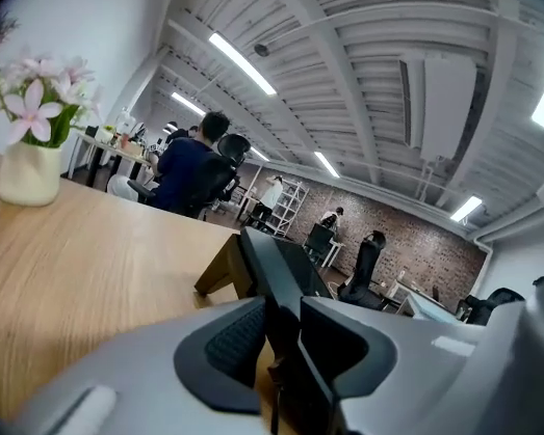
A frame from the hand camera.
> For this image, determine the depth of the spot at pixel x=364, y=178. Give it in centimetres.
The spot at pixel x=364, y=178 sits about 389.5 cm away.
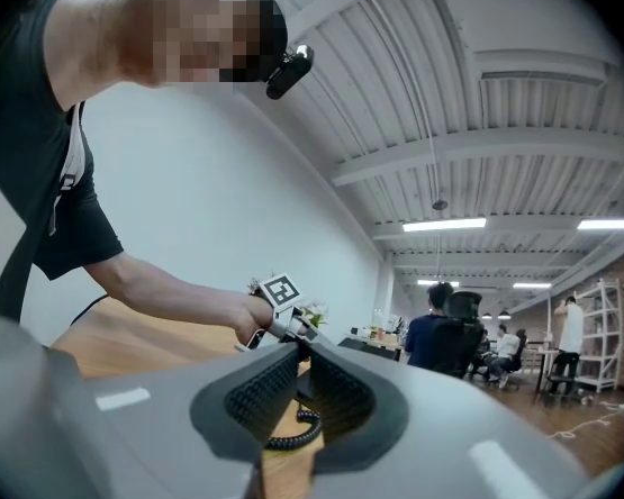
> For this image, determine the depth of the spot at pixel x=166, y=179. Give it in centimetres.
The spot at pixel x=166, y=179 sits about 92.4 cm away.
